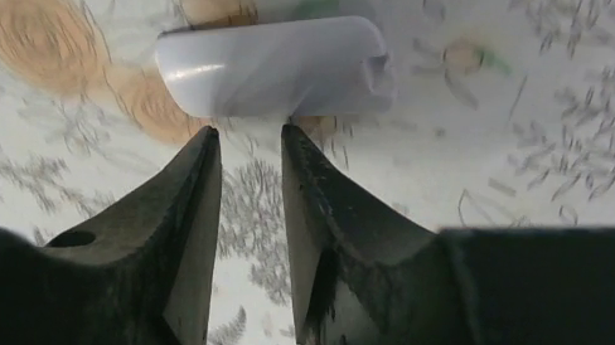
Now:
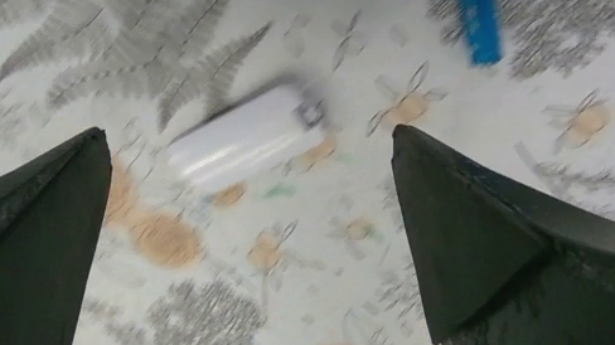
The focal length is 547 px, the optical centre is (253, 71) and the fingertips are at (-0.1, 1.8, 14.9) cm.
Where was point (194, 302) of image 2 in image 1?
[232, 190]
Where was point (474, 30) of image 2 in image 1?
out of view
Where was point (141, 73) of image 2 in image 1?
out of view
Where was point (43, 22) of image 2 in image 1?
out of view
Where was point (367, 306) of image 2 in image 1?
[492, 181]
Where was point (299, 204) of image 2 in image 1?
[352, 23]
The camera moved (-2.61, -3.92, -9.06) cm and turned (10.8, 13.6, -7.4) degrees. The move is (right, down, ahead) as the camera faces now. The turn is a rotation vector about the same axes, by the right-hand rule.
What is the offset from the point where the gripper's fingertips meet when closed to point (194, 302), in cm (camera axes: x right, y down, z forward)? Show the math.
Same point in image 1: (232, 190)
Lens distortion: small
Without the rotation = (232, 190) rotated by (-10.8, -13.6, 7.4) degrees = (68, 299)
Shift in x = 68 − 194 = -126 px
Pixels from centre = 68 − 253 = -185 px
Depth = (focal length × move right − pixels from centre × move ahead) / shift = (547 × (-2.61) − (-185) × (-9.06)) / (-126) = (-1427.67 − 1676.1) / (-126) = -3103.77 / (-126) = 24.6 cm
Right of the camera = (x − centre x) × depth / focal length = (194 − 253) × 24.6 / 547 = -2.7 cm
Down from the camera = (y − centre y) × depth / focal length = (302 − 71) × 24.6 / 547 = 10.4 cm
Offset = (right, down, depth) − fingertips = (-2.7, 10.4, 24.6) − (-0.1, 1.8, 14.9) = (-2.6, 8.6, 9.7) cm
Would closing now pinch that exact spot? no
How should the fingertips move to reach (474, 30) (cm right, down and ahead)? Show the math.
Same point in image 1: out of view, so can't triangulate
Estimated depth ≈ 17.2 cm
Right of the camera = (x − centre x) × depth / focal length = (474 − 253) × 17.2 / 547 = 6.9 cm
Down from the camera = (y − centre y) × depth / focal length = (30 − 71) × 17.2 / 547 = -1.3 cm
Offset = (right, down, depth) − fingertips = (6.9, -1.3, 17.2) − (-0.1, 1.8, 14.9) = (7.0, -3.1, 2.3) cm
Would closing now pinch that exact spot? no
